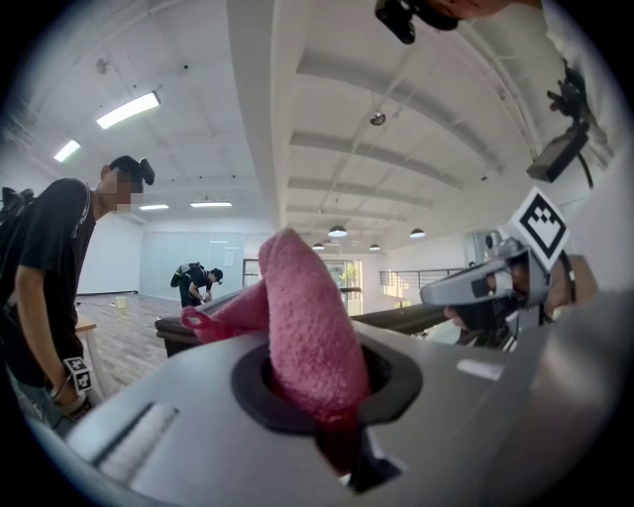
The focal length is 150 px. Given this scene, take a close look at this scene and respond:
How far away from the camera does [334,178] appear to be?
3.948 m

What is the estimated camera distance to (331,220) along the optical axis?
256.24 inches

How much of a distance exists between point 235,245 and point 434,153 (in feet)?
19.937

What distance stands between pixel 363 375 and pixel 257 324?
103mm

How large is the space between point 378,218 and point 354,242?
1.777 meters

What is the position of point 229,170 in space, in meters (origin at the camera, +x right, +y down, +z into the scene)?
(-2.288, -1.962, 3.277)

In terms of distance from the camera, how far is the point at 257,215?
4820 mm

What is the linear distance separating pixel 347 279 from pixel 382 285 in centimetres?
213.4

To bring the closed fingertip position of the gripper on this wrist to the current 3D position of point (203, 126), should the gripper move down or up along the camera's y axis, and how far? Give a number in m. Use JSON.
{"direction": "up", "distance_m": 2.285}

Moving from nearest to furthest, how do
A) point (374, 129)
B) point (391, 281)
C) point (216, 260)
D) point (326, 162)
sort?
1. point (374, 129)
2. point (326, 162)
3. point (216, 260)
4. point (391, 281)

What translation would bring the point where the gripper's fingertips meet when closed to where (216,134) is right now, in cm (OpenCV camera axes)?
(-198.1, -224.5, 203.6)

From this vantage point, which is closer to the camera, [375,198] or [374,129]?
[374,129]

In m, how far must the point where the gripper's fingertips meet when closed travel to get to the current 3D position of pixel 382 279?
8.865

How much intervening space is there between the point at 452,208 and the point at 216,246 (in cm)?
809.6

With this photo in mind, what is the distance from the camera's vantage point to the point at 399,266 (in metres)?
6.975

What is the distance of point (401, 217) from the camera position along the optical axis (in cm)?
625.1

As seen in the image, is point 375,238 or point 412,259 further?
point 375,238

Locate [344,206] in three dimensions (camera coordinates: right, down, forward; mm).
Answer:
(979, -1502, 5404)

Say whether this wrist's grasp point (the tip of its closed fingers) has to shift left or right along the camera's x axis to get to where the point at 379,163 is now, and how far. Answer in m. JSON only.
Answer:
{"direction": "right", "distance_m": 1.542}

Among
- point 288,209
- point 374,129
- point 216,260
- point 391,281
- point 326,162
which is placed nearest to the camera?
point 374,129

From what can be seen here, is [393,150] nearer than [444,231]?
Yes

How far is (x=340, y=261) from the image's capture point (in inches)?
313.48

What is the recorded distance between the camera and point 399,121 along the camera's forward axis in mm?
2017

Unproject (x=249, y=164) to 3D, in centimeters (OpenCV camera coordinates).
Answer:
(-167.9, -200.0, 318.6)

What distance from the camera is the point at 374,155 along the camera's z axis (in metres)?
2.877

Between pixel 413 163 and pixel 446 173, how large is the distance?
1326 millimetres

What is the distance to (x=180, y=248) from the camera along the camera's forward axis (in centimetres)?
384.4
